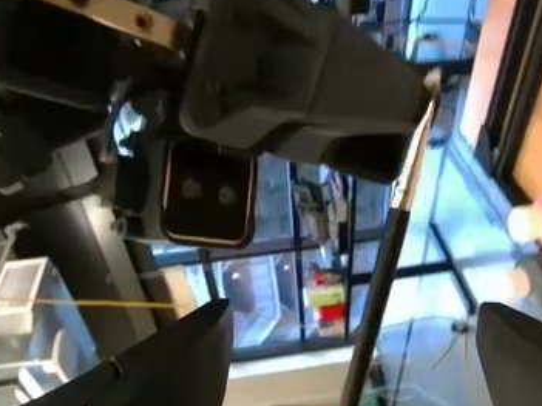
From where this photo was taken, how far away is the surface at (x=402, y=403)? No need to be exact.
454 cm
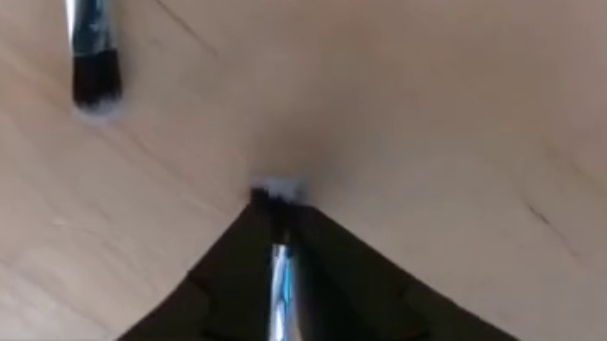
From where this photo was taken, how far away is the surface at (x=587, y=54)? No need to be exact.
10 cm
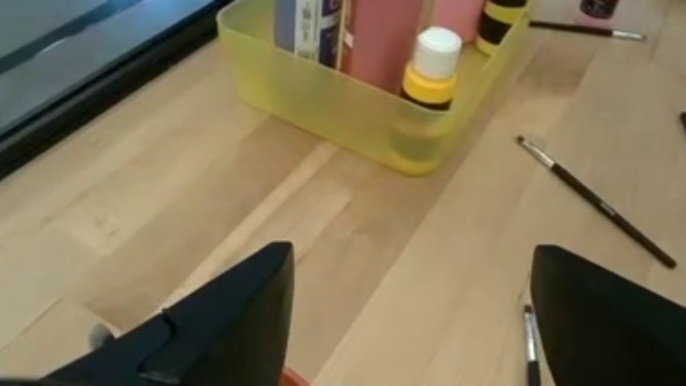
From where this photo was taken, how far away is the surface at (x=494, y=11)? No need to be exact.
49 cm
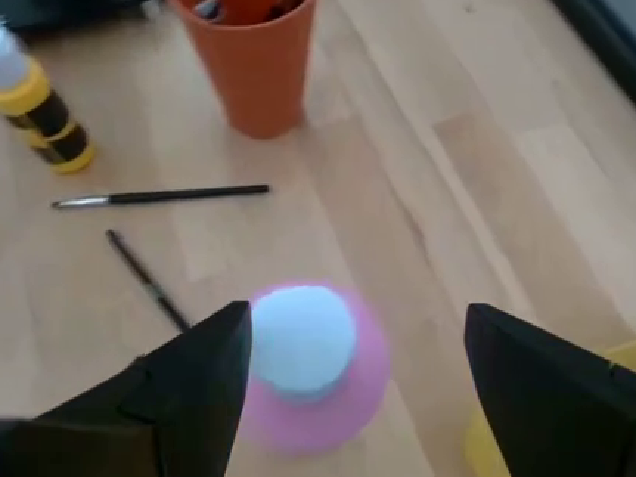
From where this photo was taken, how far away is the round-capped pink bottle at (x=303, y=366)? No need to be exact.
11 cm
